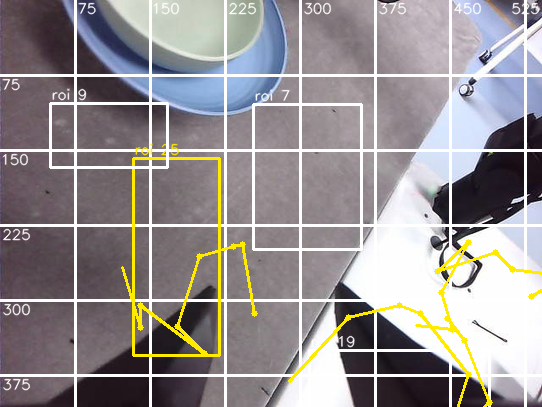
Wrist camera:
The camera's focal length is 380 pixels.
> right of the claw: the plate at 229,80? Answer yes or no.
no
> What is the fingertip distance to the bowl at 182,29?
Estimated at 366 mm.
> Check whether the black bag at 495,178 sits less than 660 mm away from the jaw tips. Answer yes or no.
yes
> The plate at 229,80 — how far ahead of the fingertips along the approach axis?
The plate at 229,80 is 310 mm ahead.
